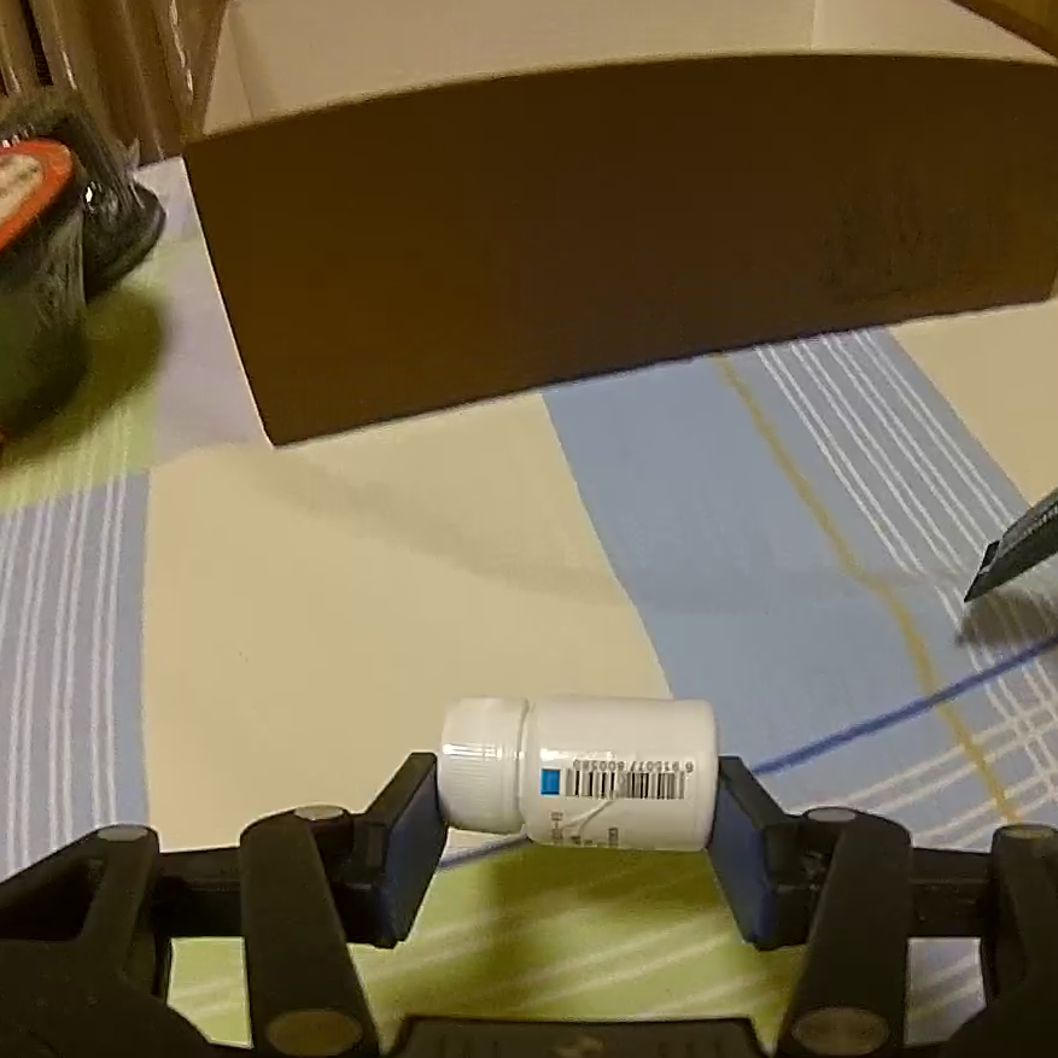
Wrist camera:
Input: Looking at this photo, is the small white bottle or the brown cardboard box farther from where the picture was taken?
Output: The brown cardboard box
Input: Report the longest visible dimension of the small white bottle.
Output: Roughly 0.045 m
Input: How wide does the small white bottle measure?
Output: Roughly 0.024 m
